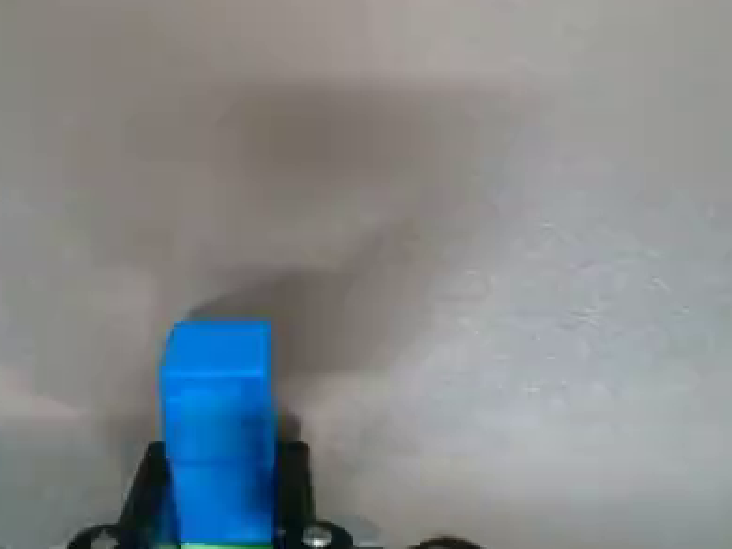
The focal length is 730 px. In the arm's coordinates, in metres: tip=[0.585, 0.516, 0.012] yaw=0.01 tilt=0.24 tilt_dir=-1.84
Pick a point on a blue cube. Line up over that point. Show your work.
Blue cube: pixel (215, 411)
Where the gripper would land: (233, 473)
Gap right in the image: about -0.001 m
Gap up in the image: about 0.028 m
Image right, in the arm's axes = (cos(yaw), sin(yaw)) = (cos(0.01), sin(0.01)) = (1.000, 0.010)
Image up, in the arm's axes = (-sin(yaw), cos(yaw)) = (-0.010, 1.000)
Move = gap right * image right + gap up * image up = -0.001 * (1.000, 0.010) + 0.028 * (-0.010, 1.000) = (-0.001, 0.028) m
Target = tip + move = (0.585, 0.516) + (-0.001, 0.028) = (0.584, 0.544) m
Length of the move = sqrt((-0.001)^2 + 0.028^2) = 0.028 m
Lined up to begin with (within 0.02 m)? 0.028 >= 0.02, so no
